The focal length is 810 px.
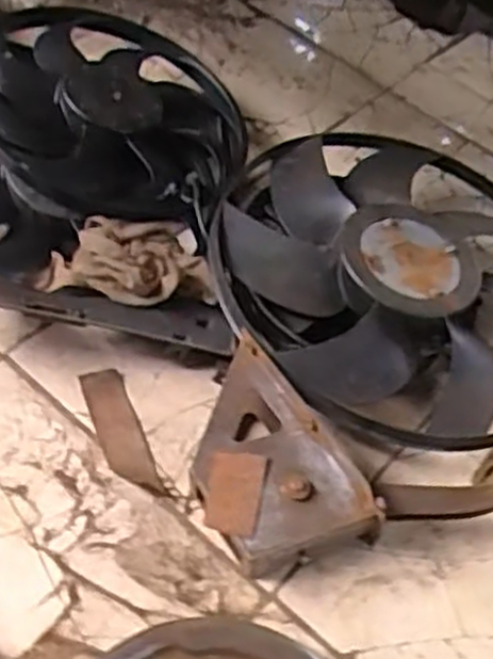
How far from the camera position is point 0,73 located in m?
1.00

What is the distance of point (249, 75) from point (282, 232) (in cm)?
39.3

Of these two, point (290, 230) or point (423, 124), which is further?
point (423, 124)

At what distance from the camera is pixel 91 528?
0.81 meters

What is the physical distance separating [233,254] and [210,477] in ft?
0.90

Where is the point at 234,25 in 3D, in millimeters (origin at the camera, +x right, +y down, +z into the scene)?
(-19, -471, 1280)

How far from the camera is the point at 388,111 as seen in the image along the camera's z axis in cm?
126.1

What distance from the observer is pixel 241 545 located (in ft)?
2.54

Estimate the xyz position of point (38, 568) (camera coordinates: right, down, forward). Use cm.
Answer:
(-20.1, 23.2, 77.2)

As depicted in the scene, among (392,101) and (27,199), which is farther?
(392,101)

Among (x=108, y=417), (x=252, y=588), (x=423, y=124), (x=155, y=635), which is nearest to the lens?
(x=155, y=635)

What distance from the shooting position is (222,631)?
733 millimetres

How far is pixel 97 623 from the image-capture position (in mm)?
751

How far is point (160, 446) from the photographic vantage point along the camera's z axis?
883 millimetres

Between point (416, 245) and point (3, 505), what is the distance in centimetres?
54.5

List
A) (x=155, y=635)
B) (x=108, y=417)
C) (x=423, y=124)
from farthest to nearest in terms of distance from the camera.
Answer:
(x=423, y=124) → (x=108, y=417) → (x=155, y=635)

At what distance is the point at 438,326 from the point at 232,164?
33.7 centimetres

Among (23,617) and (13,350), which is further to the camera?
(13,350)

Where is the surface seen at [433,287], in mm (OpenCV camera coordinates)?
(209, -47, 933)

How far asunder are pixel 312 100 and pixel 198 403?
0.56 meters

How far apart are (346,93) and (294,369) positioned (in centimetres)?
54.9

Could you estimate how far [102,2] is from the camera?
1.28 m

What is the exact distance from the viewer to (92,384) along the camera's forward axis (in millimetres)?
895
